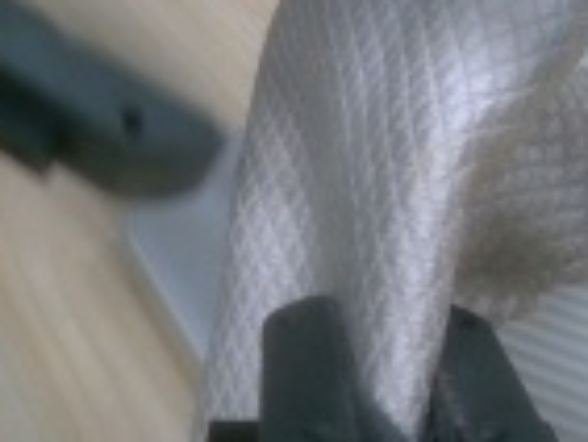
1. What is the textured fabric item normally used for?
It is normally used for wiping or drying things.
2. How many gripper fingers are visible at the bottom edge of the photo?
Two fingers
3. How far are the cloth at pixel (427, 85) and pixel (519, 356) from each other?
9 cm
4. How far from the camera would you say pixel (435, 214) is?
9 cm
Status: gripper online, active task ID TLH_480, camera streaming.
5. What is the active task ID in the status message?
The active task ID is TLH_480.
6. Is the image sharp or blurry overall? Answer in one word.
Blurry
